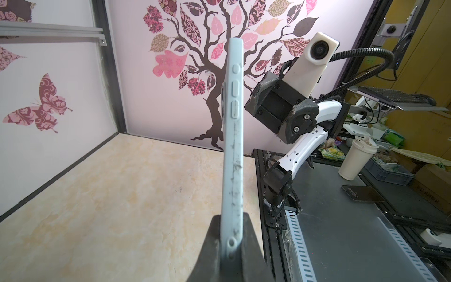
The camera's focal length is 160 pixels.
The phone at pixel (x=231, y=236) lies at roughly 0.071 metres from the camera.
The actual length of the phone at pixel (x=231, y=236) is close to 0.107 metres.
